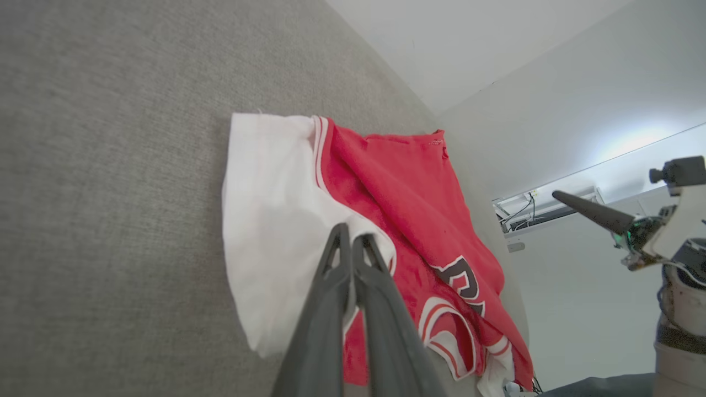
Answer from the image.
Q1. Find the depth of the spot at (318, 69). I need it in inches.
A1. The spot at (318, 69) appears at a camera distance of 8.8 in.

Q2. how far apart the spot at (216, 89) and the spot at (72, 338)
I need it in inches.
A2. Between the spot at (216, 89) and the spot at (72, 338), the distance is 4.8 in.

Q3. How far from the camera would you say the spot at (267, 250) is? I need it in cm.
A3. The spot at (267, 250) appears at a camera distance of 13.0 cm.

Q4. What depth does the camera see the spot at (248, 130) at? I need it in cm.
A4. From the lens, the spot at (248, 130) is about 14.5 cm away.

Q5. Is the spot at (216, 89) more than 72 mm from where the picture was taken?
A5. yes

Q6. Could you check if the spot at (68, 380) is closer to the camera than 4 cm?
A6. no

